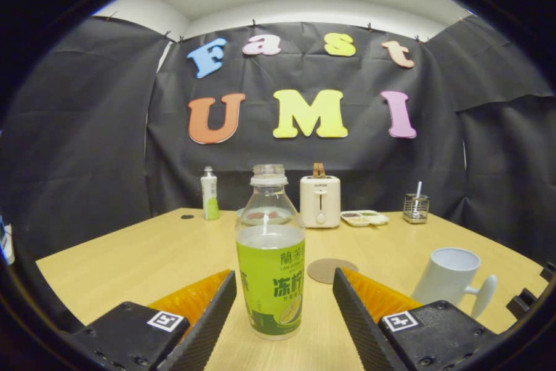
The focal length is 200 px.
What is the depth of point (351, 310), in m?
0.094
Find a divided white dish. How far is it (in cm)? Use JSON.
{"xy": [365, 217], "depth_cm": 60.7}
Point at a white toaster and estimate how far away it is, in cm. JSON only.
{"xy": [319, 200], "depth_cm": 55.0}
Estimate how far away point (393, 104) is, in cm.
74.4
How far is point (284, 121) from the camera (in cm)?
82.9
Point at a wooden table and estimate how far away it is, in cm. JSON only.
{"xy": [153, 257], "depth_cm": 33.8}
